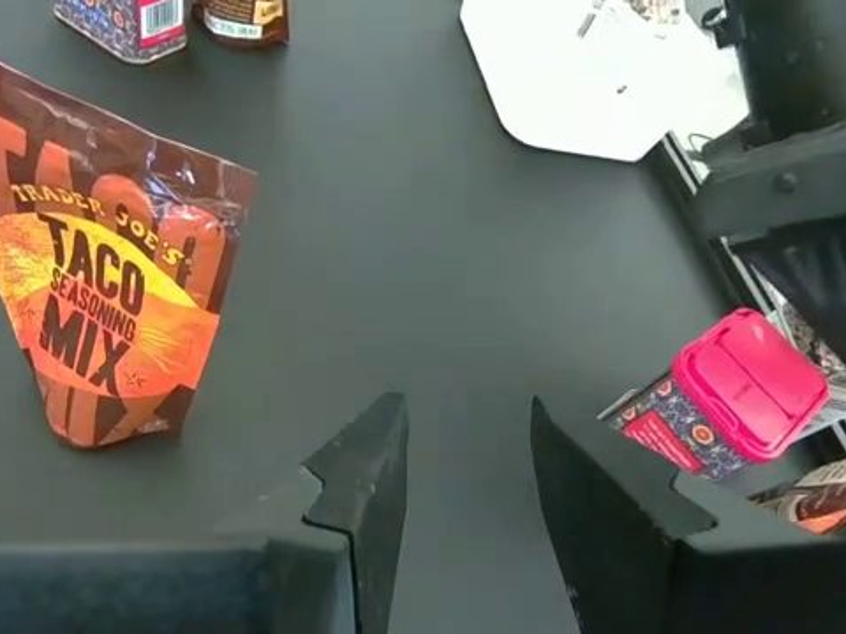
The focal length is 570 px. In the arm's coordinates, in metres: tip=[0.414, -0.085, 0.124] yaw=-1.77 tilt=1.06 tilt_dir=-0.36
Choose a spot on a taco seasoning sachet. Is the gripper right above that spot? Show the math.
Taco seasoning sachet: at (106, 210)
Spot straight below the gripper: (343, 585)
Gap right in the picture ≈ -0.086 m
Gap up in the picture ≈ 0.059 m
Picture right, in the arm's axes = (cos(yaw), sin(yaw)) = (cos(-1.77), sin(-1.77)) = (-0.198, -0.980)
Picture up, in the arm's axes = (-sin(yaw), cos(yaw)) = (0.980, -0.198)
Move = gap right × picture right + gap up × picture up = -0.086 × (-0.198, -0.980) + 0.059 × (0.980, -0.198) = (0.075, 0.073) m
Target = tip + move = (0.414, -0.085) + (0.075, 0.073) = (0.489, -0.012) m
Distance to move = √(0.075² + 0.073²) = 0.105 m
Lined up (within 0.02 m)? 0.105 ≥ 0.02, so no
